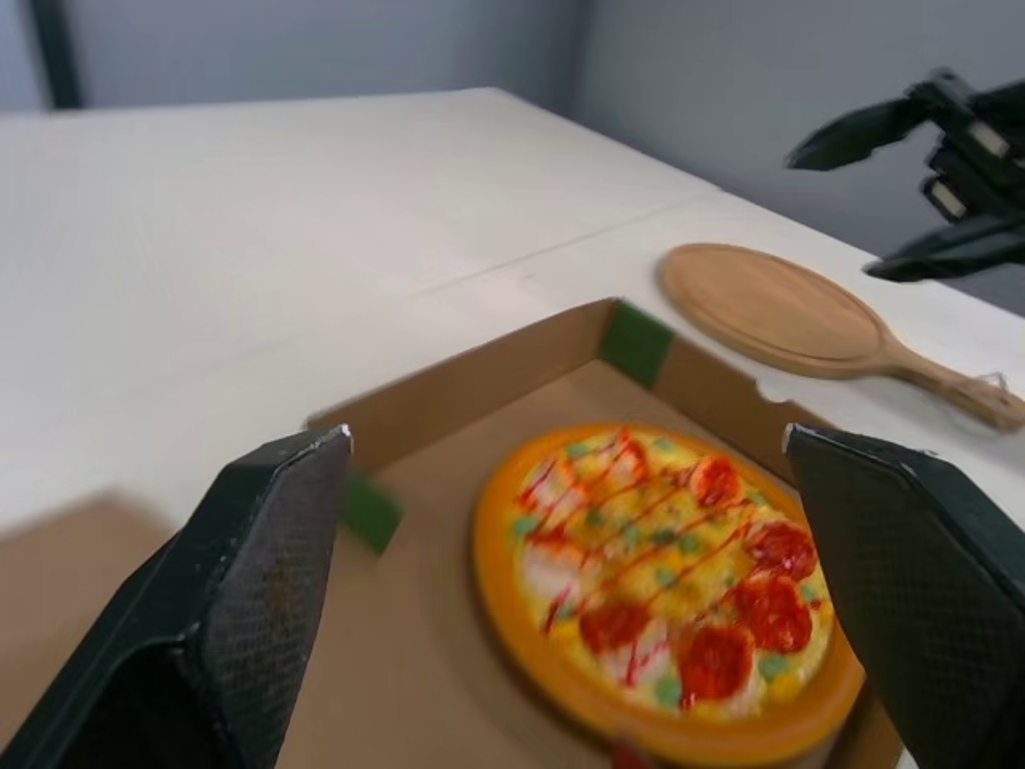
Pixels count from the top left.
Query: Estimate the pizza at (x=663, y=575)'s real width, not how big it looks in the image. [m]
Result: 0.134 meters
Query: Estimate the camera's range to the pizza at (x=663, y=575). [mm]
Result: 247 millimeters
